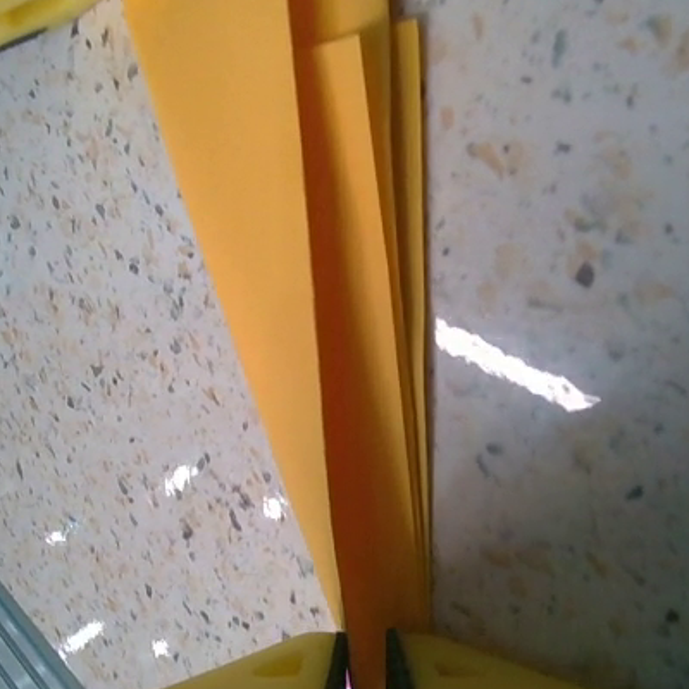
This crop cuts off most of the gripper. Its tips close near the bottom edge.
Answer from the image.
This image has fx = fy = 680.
The alignment correction needed for the orange paper sheet near (288, 93) in the tool frame is 0.9 centimeters left and 7.1 centimeters up.
Measured along the approach axis, the fingertips are short of the orange paper sheet near (288, 93) by 1.7 centimeters.
